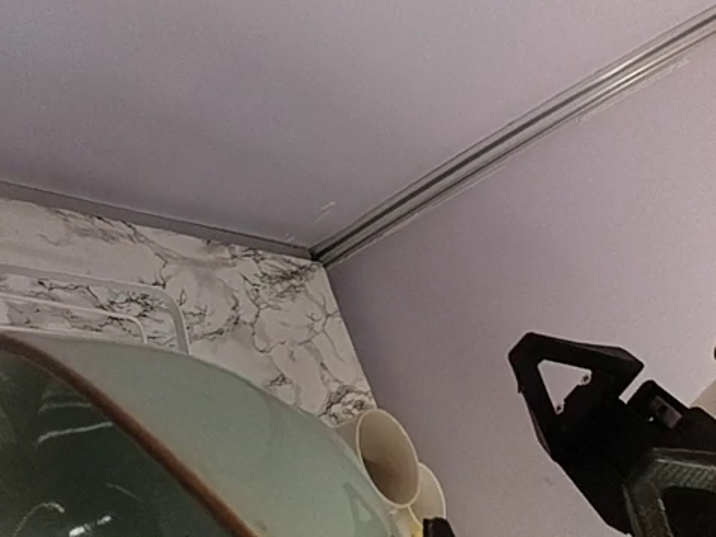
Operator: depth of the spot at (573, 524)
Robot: 58.0 centimeters
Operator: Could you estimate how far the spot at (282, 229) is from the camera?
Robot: 70.3 centimeters
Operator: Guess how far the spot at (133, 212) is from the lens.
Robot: 50.4 centimeters
